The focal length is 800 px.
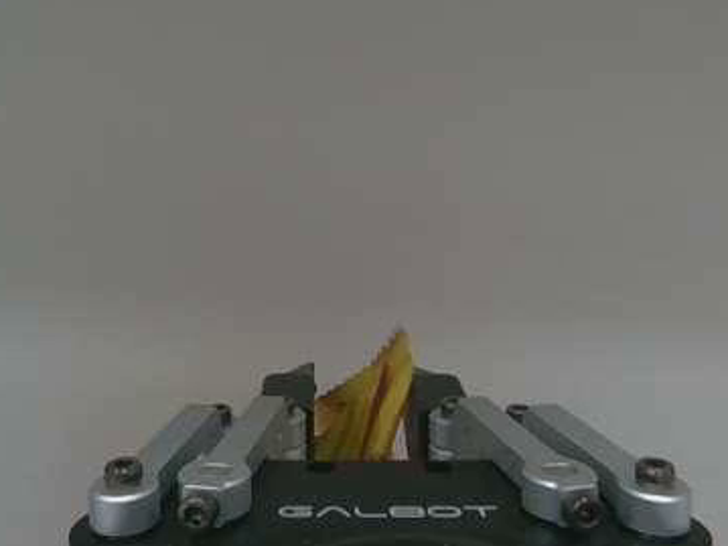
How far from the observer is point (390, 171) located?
0.36 m

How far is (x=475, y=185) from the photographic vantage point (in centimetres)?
37.4

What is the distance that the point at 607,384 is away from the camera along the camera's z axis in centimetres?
42.3

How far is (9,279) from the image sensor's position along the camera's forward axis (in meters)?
0.33

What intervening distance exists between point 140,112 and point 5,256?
0.09 meters

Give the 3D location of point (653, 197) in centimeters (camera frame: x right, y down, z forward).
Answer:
(14.4, -3.8, 40.1)

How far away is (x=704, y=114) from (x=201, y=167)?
0.810 feet

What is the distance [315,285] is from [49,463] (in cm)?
14.6

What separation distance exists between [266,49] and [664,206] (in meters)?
0.21

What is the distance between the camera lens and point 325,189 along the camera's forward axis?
35.6 centimetres

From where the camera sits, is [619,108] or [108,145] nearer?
[108,145]

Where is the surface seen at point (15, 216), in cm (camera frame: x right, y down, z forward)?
(-14.7, -2.4, 32.5)

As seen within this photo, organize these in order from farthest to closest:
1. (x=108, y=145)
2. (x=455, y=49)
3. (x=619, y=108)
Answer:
(x=619, y=108), (x=455, y=49), (x=108, y=145)

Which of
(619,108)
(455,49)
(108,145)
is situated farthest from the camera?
(619,108)

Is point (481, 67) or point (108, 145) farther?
point (481, 67)

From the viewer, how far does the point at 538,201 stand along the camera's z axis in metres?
0.39

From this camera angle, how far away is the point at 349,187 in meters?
0.36

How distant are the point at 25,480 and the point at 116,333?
7.9cm

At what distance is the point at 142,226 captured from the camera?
34.1cm

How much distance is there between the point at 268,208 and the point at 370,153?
0.170 feet

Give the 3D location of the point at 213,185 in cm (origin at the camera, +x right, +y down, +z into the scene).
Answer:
(-6.6, -3.8, 34.3)

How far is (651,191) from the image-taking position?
400 mm
